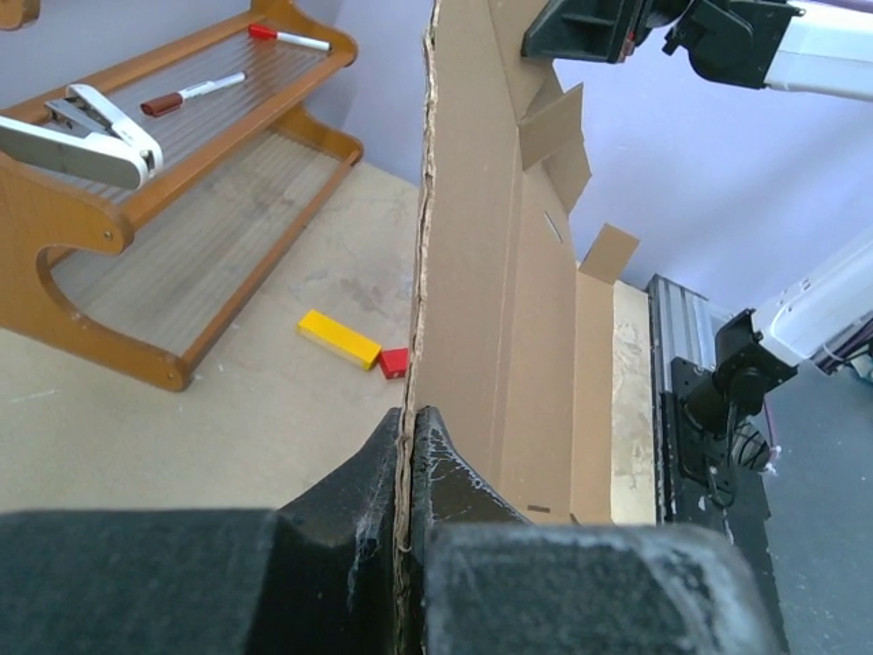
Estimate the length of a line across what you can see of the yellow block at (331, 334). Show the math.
True span ~ 8.7 cm
Edges: (303, 319), (375, 358)
Span in pixels = sqrt((375 - 303)**2 + (358 - 319)**2) = 82 px
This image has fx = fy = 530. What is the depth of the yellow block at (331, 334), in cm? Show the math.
Distance = focal length * true span / span in pixels = 530 * 8.7 / 82 = 56.2 cm
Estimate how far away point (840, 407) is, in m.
0.801
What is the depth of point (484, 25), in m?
0.279
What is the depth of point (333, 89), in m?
0.826
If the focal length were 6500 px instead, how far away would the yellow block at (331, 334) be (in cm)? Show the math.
Distance = focal length * true span / span in pixels = 6500 * 8.7 / 82 = 689.6 cm
